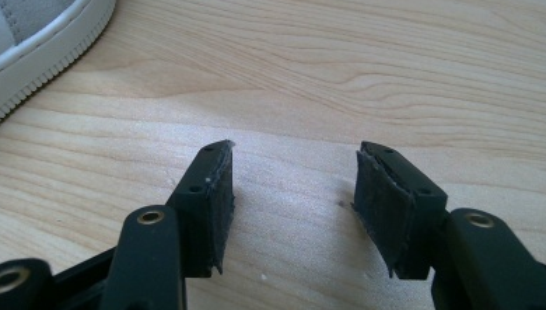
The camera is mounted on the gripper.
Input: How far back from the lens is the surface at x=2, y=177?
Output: 11.2 centimeters
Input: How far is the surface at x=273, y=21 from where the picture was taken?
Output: 15.8 centimeters
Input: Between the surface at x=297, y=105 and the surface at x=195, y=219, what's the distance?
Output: 7.6 centimeters
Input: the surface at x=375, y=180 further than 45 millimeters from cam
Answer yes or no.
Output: yes
